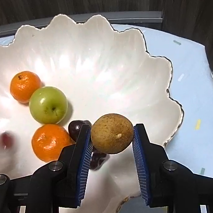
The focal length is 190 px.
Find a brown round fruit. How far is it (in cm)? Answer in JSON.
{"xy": [112, 134], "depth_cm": 10.9}
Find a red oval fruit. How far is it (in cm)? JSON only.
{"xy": [6, 140], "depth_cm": 22.6}
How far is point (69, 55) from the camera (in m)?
0.288
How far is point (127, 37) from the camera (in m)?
0.250
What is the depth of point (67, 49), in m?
0.287
